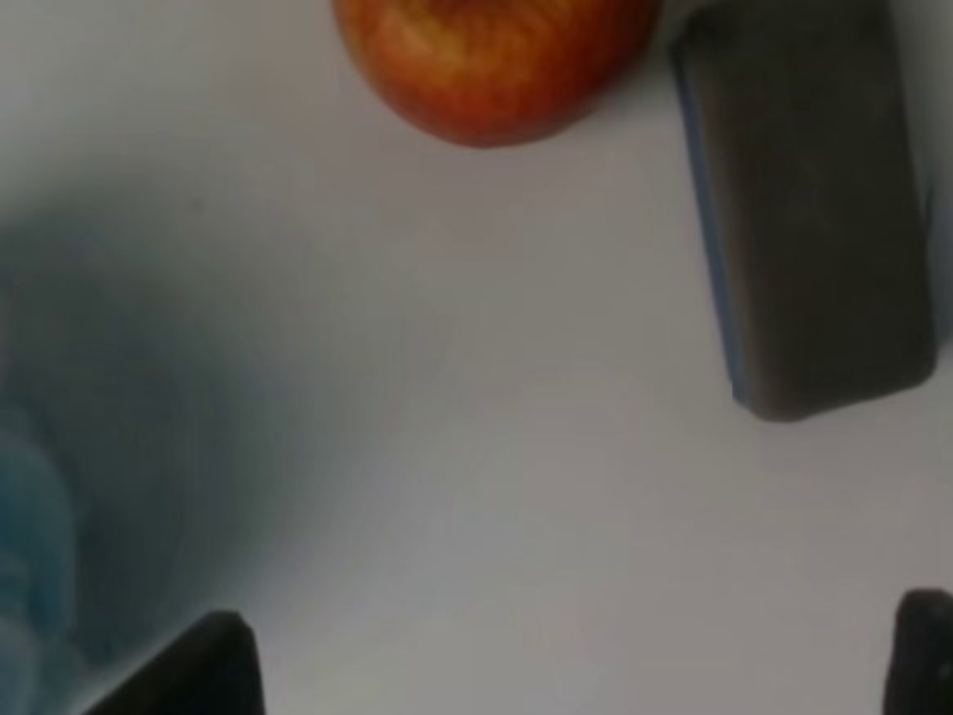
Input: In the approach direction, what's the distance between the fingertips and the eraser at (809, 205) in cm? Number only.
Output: 15.2
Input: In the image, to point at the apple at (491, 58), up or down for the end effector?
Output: up
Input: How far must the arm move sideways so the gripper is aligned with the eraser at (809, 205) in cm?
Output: right: 6.9
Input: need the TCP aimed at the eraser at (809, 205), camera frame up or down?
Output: up
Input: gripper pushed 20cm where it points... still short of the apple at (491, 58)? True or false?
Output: False.
